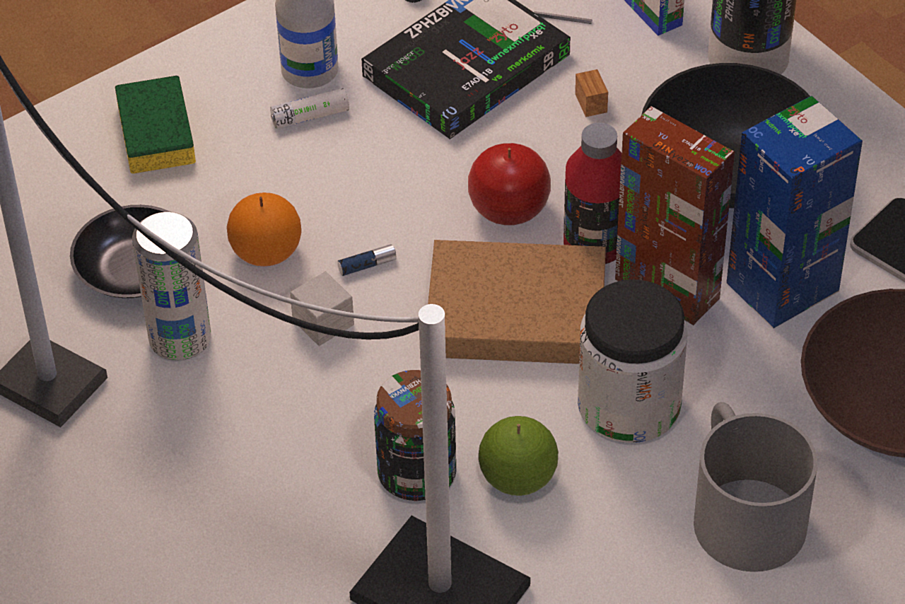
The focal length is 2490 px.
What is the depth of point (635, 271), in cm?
212.7
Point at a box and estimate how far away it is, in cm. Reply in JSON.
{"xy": [792, 210], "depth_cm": 200.9}
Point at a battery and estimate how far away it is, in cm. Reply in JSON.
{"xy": [367, 259], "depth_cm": 215.8}
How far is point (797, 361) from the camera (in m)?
2.094
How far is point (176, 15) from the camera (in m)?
3.437
